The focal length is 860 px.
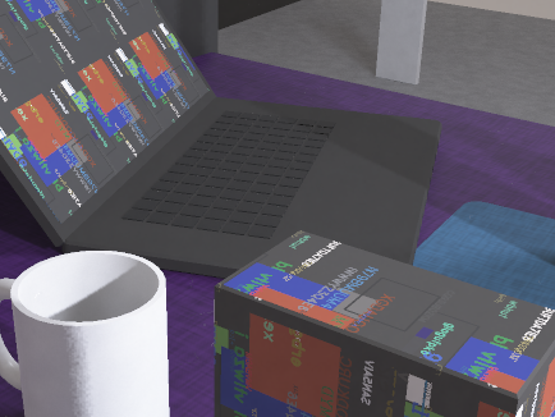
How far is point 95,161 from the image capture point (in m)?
0.67

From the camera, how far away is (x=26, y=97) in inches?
24.68

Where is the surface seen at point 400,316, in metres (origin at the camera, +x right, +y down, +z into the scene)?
(0.031, 0.027, 0.216)

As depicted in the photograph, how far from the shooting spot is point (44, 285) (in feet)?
1.33

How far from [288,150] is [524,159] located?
222mm

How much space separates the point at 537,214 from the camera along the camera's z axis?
2.263 feet

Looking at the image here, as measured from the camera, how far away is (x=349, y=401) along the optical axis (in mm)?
216

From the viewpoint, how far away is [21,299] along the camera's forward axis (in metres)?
0.39

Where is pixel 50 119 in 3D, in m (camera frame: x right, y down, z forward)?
(-0.168, -0.066, 0.641)

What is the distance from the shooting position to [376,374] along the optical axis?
208 millimetres

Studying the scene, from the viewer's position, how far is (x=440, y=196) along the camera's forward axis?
0.72 metres

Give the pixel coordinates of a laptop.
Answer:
(138, 110)

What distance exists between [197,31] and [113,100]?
15.25 inches

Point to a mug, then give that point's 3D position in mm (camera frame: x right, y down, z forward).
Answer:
[87, 366], at (-80, 67, 364)
